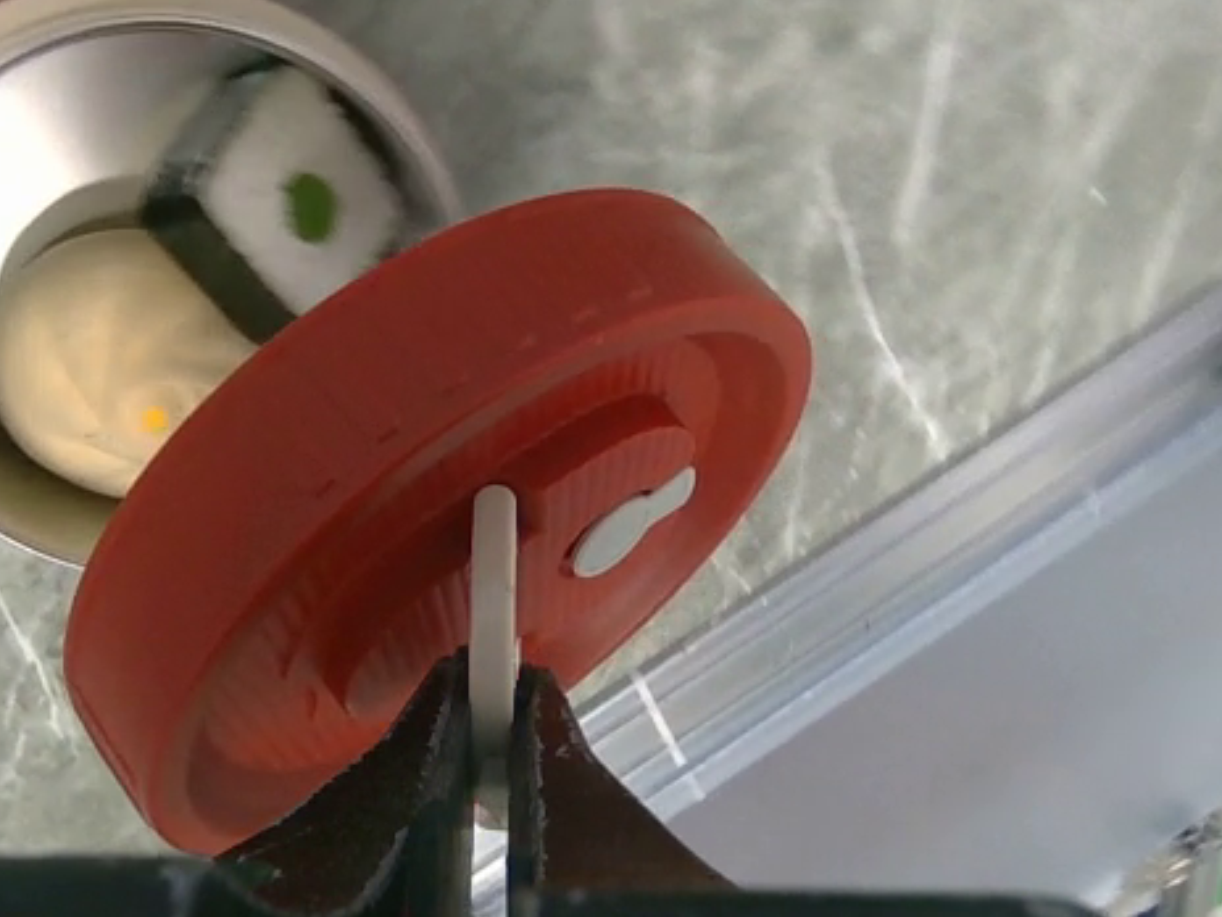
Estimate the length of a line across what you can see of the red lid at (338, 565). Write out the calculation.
Physical size ≈ 9.7 cm
Edges: (91, 731), (761, 284)
Size in pixels = sqrt((761 - 91)^2 + (731 - 284)^2) = 805 px
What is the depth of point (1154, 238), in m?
0.373
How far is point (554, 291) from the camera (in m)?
0.109
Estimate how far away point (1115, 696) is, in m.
0.578
